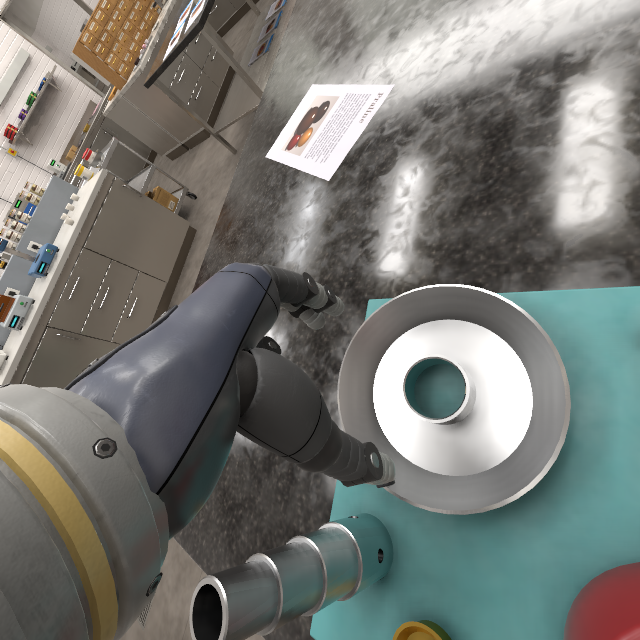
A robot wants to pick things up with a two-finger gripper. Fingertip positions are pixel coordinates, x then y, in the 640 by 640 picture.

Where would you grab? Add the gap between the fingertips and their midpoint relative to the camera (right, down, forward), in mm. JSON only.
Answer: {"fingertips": [[422, 429], [456, 352]], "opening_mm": 90, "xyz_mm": [129, 76, 331]}

